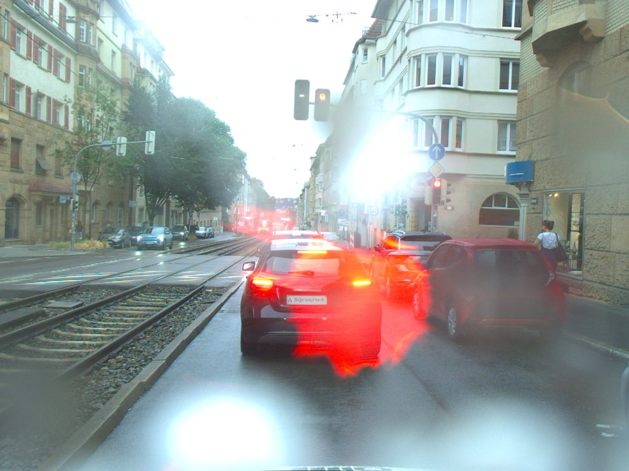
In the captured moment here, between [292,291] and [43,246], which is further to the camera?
[43,246]

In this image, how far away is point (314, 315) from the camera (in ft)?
24.6

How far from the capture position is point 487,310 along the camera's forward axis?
9000 mm

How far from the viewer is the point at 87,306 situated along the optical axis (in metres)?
11.8

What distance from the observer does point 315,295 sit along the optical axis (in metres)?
7.52

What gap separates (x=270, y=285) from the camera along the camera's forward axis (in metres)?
7.63

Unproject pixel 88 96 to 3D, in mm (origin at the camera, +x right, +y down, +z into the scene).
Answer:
(-14391, -8452, 40194)

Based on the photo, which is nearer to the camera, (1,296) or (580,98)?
(1,296)

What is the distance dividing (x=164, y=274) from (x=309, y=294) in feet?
44.5

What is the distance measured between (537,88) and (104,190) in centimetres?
4417

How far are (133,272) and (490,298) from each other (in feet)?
47.5

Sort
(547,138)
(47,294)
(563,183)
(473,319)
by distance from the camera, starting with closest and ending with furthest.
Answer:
1. (473,319)
2. (47,294)
3. (563,183)
4. (547,138)

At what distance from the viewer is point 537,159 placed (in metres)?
18.0

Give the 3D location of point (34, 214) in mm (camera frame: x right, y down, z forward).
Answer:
(-17584, -1232, 39693)

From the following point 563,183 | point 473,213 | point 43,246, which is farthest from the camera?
point 43,246

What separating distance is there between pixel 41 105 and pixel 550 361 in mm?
40478

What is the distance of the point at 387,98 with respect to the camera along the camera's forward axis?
4705cm

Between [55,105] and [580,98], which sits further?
[55,105]

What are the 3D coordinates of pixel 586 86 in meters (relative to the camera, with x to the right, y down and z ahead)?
(7.18, -3.75, 16.81)

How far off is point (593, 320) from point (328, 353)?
5.50 meters

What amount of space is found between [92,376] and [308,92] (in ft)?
53.1

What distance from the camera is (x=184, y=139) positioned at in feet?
186

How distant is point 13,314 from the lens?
10516mm
